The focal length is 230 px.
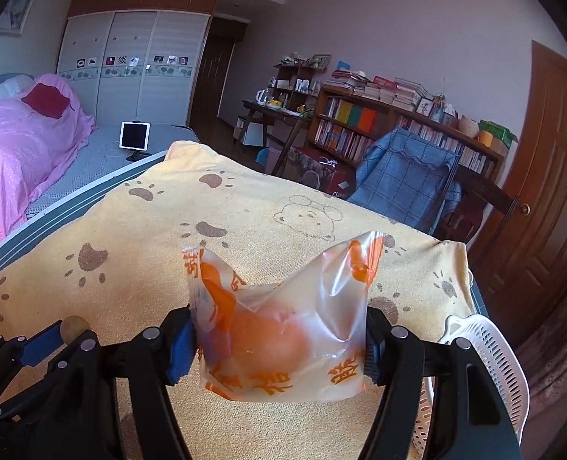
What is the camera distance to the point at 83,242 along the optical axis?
208mm

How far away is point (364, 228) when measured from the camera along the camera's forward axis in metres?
0.401

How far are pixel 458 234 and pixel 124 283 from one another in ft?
4.283

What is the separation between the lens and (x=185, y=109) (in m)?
3.044

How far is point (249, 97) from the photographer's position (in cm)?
356.0

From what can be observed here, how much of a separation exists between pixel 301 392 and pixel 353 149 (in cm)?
189.1

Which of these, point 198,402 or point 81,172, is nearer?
point 198,402

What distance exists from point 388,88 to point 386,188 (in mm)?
748

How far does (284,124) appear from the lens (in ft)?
9.213

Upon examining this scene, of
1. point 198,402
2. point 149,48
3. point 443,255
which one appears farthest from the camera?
point 149,48

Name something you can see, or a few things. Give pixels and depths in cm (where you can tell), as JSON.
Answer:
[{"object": "white slotted basket", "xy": [499, 362]}, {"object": "blue plaid chair", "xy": [405, 184], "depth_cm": 117.2}]

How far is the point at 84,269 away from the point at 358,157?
1.829 metres

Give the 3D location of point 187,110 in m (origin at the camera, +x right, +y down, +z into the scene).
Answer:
(-1.482, -1.873, 3.067)

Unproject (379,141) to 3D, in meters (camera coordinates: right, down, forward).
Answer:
(0.582, -0.532, 1.257)

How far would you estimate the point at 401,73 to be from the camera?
134.4 cm

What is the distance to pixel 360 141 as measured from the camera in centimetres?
167.7

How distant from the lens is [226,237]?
0.293 m

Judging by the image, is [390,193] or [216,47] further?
[216,47]
